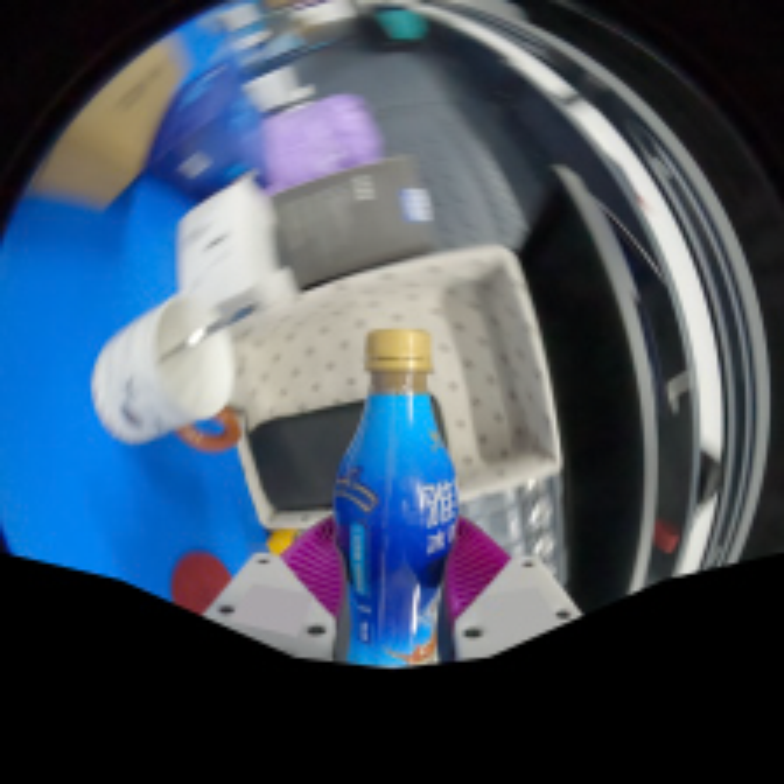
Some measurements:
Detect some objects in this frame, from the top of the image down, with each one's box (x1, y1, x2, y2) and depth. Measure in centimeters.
dark gray box: [273, 158, 438, 287]; 34.2 cm
white cup: [91, 294, 234, 444]; 13.1 cm
orange ring: [175, 410, 242, 455]; 21.6 cm
red round object: [172, 553, 231, 612]; 18.2 cm

